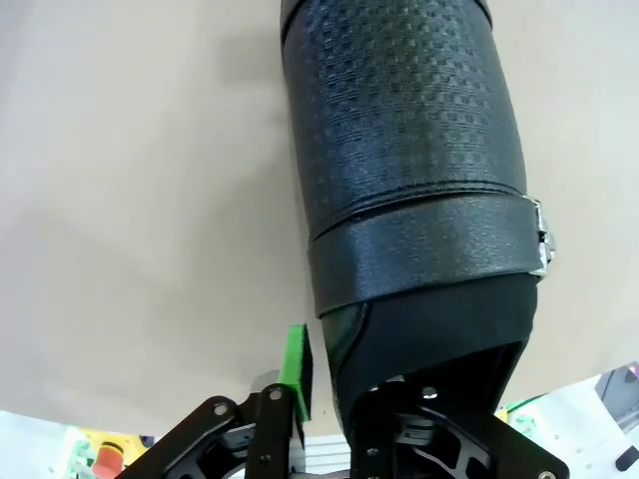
Query: The surface at [158, 416] is less than 20 in from camera, true?
[a] No
[b] Yes
Result: b
Query: Which object lies further away from the lens, the surface at [286, 213] or the surface at [451, 58]?
[a] the surface at [451, 58]
[b] the surface at [286, 213]
Result: b
Query: Q: distance between the surface at [352, 38] and the surface at [451, 58]?
Result: 1.2 in
Query: Check whether the surface at [603, 334] lies at a greater depth than the surface at [352, 38].
[a] No
[b] Yes
Result: b
